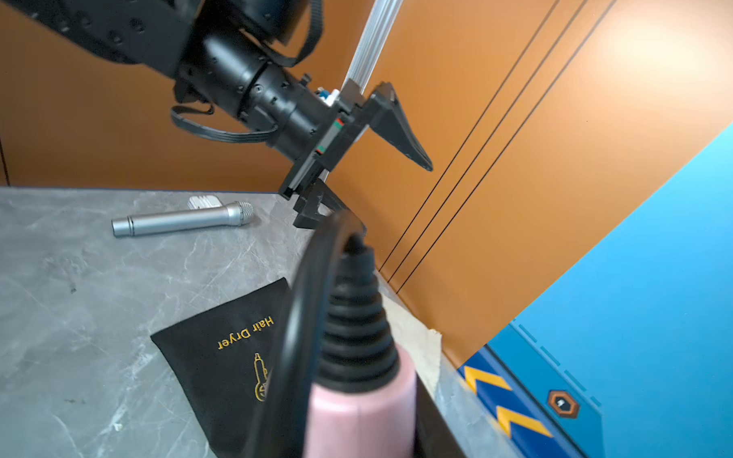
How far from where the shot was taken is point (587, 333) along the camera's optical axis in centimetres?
46.1

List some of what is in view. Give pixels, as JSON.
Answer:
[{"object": "black cord", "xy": [301, 327]}]

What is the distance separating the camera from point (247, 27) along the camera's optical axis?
191 mm

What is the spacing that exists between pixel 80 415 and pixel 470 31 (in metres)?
0.789

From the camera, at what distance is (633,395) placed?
43.1 centimetres

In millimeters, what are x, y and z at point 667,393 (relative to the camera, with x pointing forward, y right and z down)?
(408, 424, 217)

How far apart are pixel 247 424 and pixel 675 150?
649mm

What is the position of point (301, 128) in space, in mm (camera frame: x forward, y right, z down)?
(210, -51, -74)

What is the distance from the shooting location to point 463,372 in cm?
60.3

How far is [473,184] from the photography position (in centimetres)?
56.4

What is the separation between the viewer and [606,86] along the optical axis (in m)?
0.425

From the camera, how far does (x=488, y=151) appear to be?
21.26 inches

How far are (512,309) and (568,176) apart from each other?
24.0 centimetres

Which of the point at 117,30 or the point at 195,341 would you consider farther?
the point at 195,341

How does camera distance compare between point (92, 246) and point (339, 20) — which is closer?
point (92, 246)

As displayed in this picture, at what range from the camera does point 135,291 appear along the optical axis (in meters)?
0.378

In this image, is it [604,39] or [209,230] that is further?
[209,230]

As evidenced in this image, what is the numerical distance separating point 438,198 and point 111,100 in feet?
2.107
